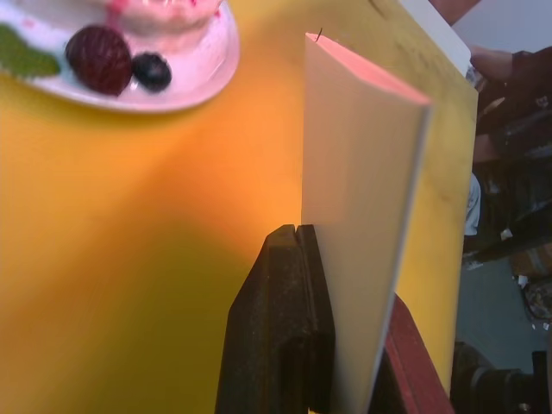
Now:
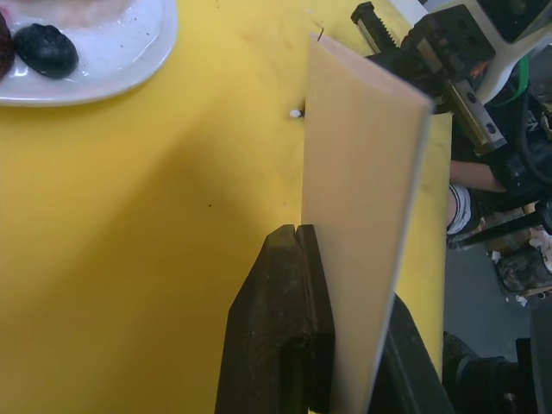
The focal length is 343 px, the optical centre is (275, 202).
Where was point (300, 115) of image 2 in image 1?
hidden
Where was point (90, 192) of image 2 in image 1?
[174, 181]
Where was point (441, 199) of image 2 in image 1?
[461, 211]
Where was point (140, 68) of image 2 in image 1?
[213, 85]
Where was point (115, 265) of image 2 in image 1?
[191, 238]
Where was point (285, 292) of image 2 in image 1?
on the gripper
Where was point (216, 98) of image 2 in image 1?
[268, 111]
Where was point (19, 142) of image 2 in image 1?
[125, 140]
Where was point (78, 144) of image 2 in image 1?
[164, 143]
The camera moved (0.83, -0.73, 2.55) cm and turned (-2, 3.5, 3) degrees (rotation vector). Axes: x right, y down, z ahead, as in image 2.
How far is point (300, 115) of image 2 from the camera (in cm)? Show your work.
Match in image 1: hidden, so can't triangulate
Estimated depth ~ 17.9 cm
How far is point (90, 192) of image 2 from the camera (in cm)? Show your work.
Match in image 1: (174, 181)
Lens distortion: small
With the camera's turn undone = (174, 181) rotated by (2, -3.5, -3) degrees = (149, 174)
Parallax in x = 149 - 90 = 59 px
Pixels from centre = 149 - 275 = -126 px
Depth = (focal length * move right - pixels from centre * move ahead) / parallax = (343 * 0.83 - (-126) * 2.55) / 59 = (284.69 - (-321.3)) / 59 = 605.99 / 59 = 10.3 cm
